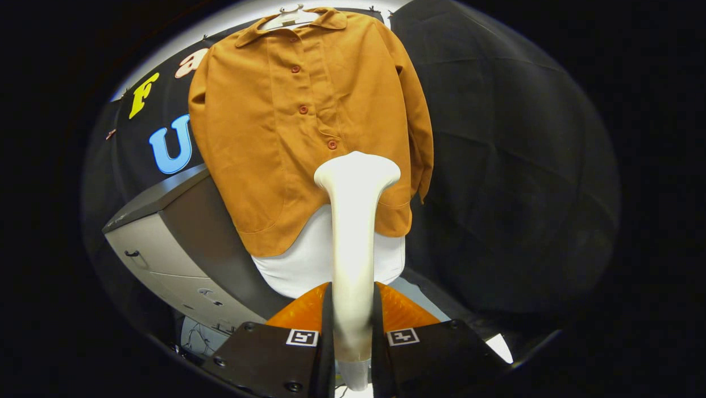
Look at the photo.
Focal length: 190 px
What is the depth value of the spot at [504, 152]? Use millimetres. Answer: 427
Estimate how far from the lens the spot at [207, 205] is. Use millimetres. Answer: 272
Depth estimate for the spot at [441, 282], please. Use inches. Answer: 31.8
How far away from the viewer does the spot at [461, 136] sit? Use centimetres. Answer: 58.1
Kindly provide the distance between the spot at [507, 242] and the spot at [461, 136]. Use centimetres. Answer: 47.3
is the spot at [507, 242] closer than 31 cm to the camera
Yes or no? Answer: no
